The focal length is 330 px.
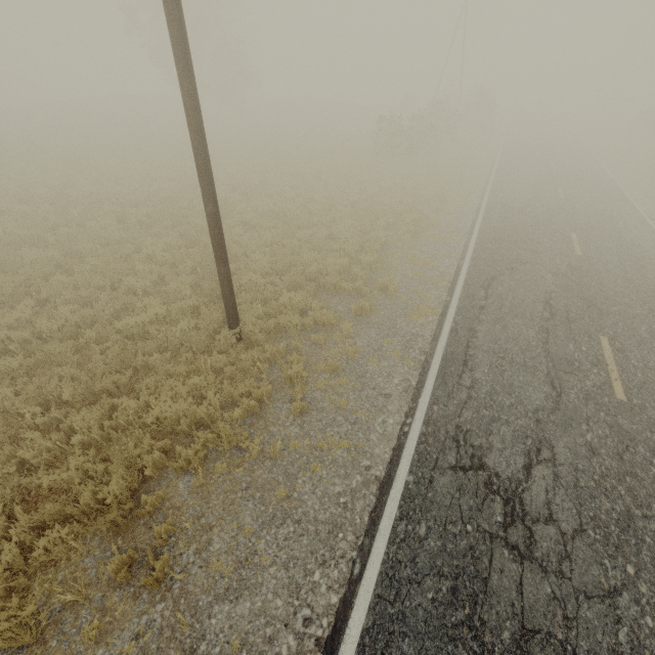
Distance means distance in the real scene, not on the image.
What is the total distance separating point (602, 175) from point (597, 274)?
54.5 feet

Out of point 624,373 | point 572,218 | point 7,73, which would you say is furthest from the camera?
point 7,73

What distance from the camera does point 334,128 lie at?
103ft

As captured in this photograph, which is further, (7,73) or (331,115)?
(7,73)

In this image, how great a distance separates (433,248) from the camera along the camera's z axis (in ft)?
41.1

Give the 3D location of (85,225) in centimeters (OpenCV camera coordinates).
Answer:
(-950, -400, 1285)

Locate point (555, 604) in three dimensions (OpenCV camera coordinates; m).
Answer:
(2.85, 3.47, 4.11)

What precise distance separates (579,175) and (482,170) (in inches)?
242

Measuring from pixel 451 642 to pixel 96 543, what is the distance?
487cm

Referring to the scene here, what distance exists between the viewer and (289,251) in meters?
11.2

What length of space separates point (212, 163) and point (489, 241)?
54.3 ft

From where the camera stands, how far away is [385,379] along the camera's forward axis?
23.8 ft

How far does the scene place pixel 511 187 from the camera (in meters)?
18.5

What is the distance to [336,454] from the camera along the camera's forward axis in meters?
5.82

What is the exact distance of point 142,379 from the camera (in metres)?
7.22

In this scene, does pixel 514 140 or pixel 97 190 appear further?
pixel 514 140

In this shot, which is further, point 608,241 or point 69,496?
point 608,241

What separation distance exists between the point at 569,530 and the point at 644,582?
885 millimetres

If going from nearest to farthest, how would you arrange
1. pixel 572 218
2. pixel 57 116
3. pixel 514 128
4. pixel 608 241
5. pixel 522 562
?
pixel 522 562
pixel 608 241
pixel 572 218
pixel 57 116
pixel 514 128

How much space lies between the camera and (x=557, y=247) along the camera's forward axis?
488 inches

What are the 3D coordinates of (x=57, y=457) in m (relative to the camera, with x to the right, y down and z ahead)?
(-4.75, 2.30, 5.77)

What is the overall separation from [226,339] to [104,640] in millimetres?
5317

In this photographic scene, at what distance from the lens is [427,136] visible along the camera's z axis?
2433cm
